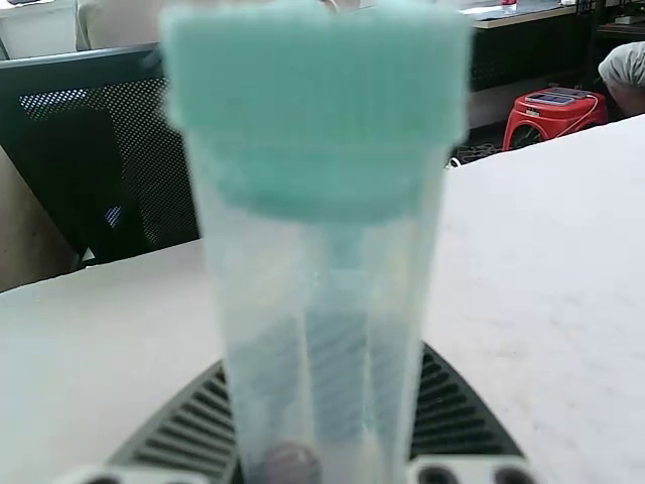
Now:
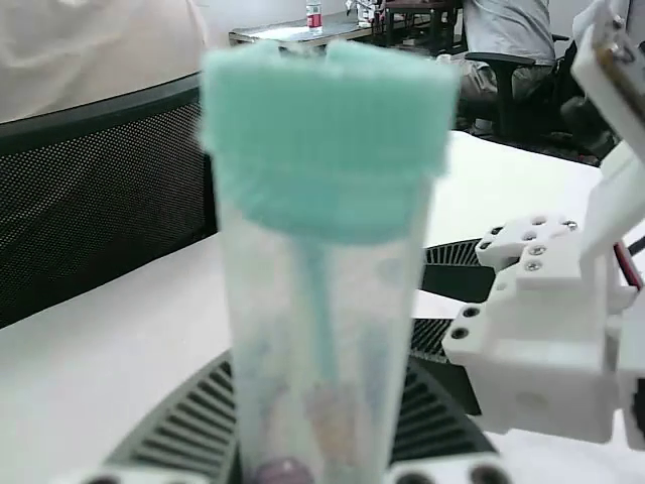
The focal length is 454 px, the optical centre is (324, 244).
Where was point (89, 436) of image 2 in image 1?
[220, 334]
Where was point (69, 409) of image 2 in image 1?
[206, 305]
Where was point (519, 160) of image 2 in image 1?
out of view
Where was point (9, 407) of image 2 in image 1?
[153, 293]
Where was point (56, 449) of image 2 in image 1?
[188, 340]
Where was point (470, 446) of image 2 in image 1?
on the gripper
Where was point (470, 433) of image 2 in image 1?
on the gripper
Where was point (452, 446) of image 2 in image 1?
on the gripper
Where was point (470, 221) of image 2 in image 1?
out of view
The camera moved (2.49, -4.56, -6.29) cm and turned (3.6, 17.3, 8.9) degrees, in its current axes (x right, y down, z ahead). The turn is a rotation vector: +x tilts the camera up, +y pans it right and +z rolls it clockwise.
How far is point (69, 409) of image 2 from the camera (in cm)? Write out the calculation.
Same point in image 1: (206, 305)
Lens distortion: small
Corrected for the turn = (206, 305) rotated by (-3.6, -17.3, -8.9) degrees = (55, 377)
Shift in y = 377 - 409 = -32 px
Pixels from centre = 377 - 244 = 133 px
Depth = (focal length * move down - pixels from centre * move ahead) / shift = (454 * (-4.56) - 133 * (-6.29)) / (-32) = (-2070.24 - (-836.57)) / (-32) = -1233.67 / (-32) = 38.6 cm
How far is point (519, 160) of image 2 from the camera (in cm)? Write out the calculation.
Same point in image 1: out of view, so can't triangulate
Depth: about 61.4 cm
